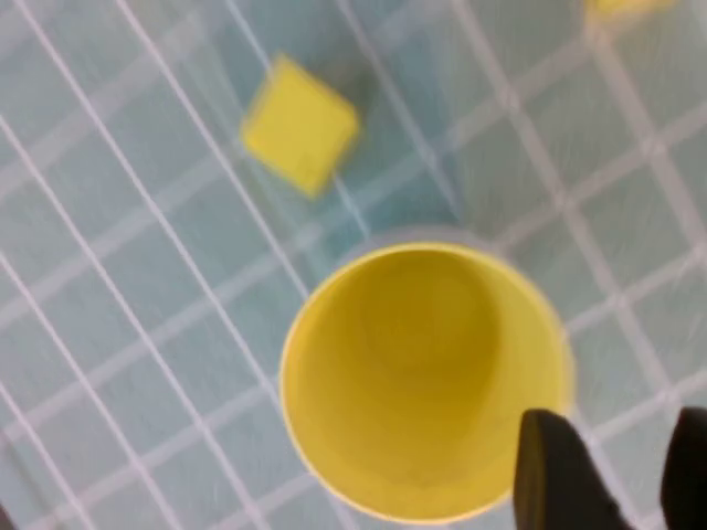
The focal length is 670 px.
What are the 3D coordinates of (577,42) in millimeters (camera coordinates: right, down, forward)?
(94, -94, 272)

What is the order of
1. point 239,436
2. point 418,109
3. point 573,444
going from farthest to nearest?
point 239,436, point 418,109, point 573,444

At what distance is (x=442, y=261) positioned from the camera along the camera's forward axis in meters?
0.285

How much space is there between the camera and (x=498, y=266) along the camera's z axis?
0.644 ft

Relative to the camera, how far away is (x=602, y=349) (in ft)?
0.944

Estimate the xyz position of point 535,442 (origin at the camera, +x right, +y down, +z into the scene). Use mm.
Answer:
(28, 25, 99)

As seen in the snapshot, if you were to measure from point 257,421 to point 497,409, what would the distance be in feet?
0.415

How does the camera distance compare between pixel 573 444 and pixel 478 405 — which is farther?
pixel 478 405

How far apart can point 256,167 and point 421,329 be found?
103 mm

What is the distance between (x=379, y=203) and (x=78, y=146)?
0.455 feet

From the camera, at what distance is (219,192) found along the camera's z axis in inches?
11.95

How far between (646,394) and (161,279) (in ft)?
0.726

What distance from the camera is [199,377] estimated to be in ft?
1.050

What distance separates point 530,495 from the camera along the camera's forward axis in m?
0.088

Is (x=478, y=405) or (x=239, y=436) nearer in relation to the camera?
(x=478, y=405)

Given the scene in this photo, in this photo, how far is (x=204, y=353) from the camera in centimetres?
31.8

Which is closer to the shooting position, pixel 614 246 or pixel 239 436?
pixel 614 246

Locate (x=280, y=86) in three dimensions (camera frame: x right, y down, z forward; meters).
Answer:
(-0.025, -0.072, 0.256)

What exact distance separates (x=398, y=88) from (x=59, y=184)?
6.33 inches

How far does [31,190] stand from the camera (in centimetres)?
31.2

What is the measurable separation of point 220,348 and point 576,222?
0.171 meters

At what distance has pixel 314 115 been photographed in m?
0.258

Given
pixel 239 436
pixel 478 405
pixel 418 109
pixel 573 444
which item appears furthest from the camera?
pixel 239 436
